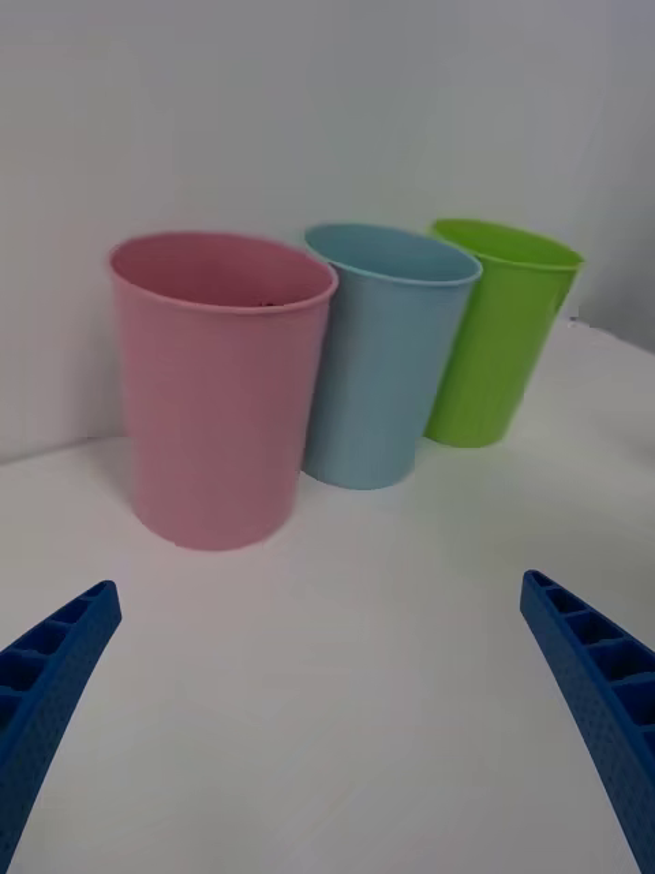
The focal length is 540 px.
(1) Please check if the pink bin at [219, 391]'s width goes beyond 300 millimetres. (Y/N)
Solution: N
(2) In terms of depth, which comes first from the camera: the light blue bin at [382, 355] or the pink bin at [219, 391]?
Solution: the pink bin
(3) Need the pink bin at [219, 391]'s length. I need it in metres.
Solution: 0.265 metres
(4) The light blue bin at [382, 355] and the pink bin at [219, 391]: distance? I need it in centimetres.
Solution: 15.6 centimetres
